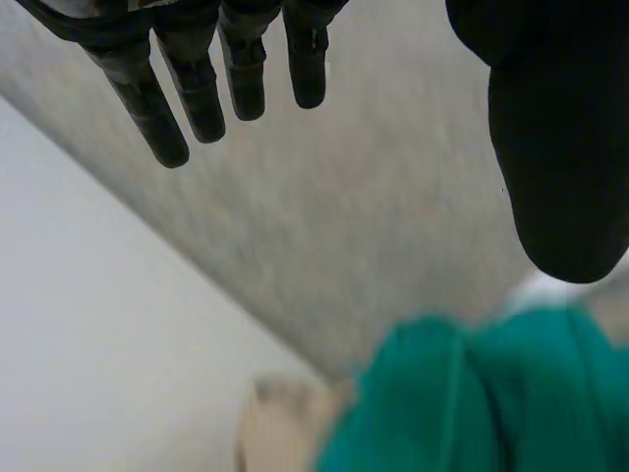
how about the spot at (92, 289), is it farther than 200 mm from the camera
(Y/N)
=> Y
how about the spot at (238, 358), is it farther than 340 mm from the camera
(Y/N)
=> Y
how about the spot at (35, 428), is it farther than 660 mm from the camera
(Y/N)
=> N
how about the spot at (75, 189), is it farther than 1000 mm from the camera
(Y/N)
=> N
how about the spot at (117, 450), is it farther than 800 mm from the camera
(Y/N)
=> N
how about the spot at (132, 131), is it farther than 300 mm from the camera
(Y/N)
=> Y
